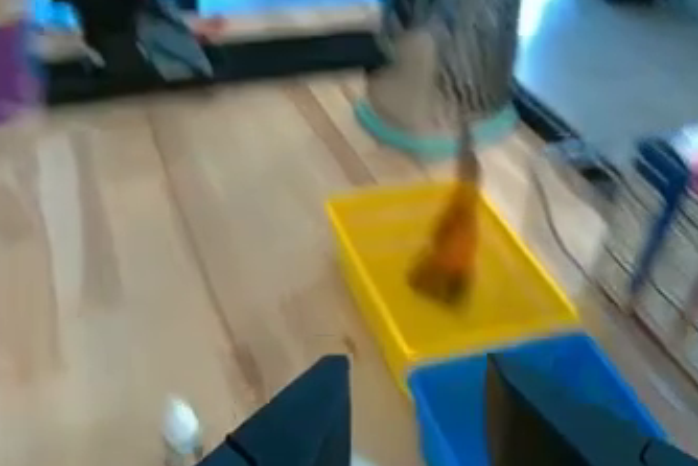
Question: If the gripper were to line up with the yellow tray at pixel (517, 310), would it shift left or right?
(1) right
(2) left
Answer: (1) right

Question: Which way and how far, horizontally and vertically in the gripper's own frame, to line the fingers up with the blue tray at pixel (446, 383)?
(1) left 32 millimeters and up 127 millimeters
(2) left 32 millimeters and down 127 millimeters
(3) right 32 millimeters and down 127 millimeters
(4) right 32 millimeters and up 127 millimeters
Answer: (3) right 32 millimeters and down 127 millimeters

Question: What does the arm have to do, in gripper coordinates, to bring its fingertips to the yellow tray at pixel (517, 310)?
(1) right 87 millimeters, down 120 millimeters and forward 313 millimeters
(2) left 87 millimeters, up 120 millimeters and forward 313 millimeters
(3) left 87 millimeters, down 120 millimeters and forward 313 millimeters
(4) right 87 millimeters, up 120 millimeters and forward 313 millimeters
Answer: (1) right 87 millimeters, down 120 millimeters and forward 313 millimeters

